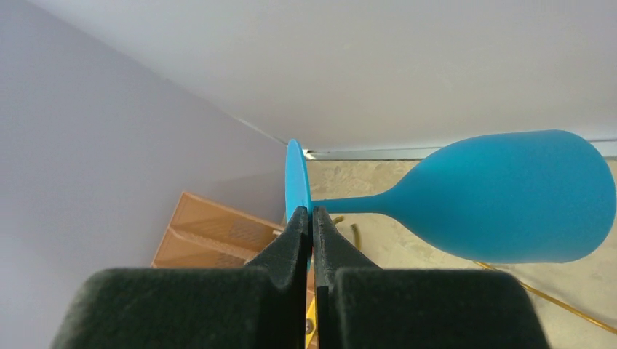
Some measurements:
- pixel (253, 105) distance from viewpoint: 671 mm
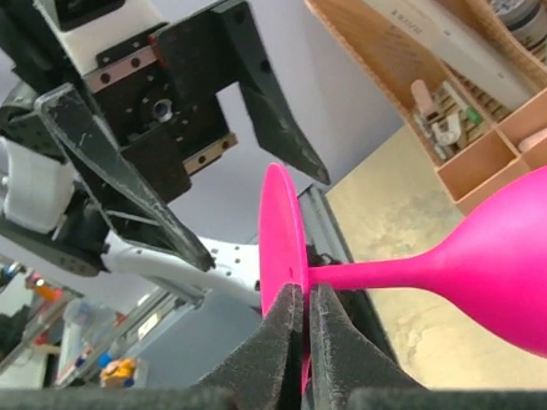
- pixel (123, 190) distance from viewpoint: 304 mm
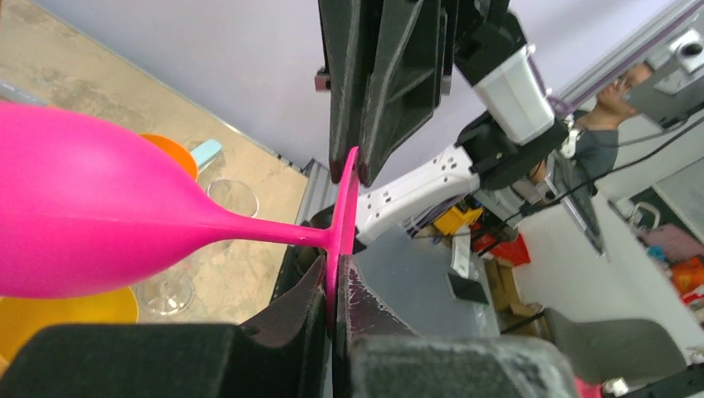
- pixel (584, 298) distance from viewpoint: 2372 mm
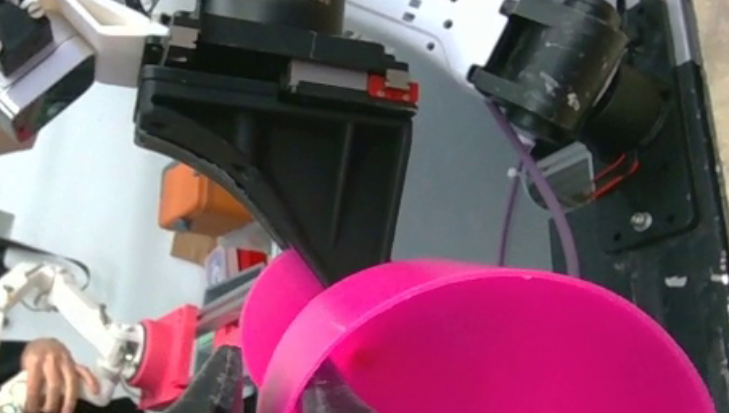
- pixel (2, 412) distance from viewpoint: 954 mm
